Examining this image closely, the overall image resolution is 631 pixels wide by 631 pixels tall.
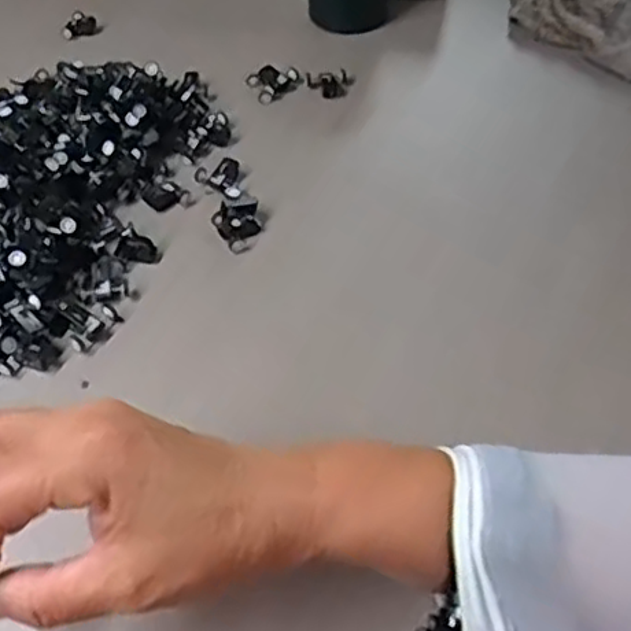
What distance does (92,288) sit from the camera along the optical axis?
49.1 centimetres

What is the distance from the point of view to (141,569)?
29.0cm

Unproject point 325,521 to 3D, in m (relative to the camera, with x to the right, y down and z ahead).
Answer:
(0.003, 0.075, 0.313)

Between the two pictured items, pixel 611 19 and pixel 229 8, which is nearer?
pixel 611 19

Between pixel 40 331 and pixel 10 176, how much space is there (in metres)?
0.12

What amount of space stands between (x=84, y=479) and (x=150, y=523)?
0.090ft

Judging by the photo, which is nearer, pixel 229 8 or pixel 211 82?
pixel 211 82

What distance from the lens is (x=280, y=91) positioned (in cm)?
62.6

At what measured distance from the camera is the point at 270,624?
36.0 centimetres

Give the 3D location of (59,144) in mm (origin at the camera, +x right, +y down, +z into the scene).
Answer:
(-170, -114, 530)

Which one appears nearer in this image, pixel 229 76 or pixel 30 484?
pixel 30 484

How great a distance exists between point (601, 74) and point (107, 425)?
50.3 centimetres

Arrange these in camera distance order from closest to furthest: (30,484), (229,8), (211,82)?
(30,484)
(211,82)
(229,8)

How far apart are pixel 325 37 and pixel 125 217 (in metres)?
0.25

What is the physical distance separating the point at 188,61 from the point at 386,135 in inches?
6.89

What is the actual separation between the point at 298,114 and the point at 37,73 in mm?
225

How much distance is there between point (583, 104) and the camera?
64.8 centimetres

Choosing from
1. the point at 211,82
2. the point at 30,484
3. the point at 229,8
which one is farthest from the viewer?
the point at 229,8

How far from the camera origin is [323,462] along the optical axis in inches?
12.92

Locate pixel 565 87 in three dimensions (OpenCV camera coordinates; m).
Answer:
(0.198, -0.182, 0.652)

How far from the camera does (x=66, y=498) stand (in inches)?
11.32

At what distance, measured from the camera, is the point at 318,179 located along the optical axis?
58.0 cm

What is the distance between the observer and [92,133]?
538 millimetres
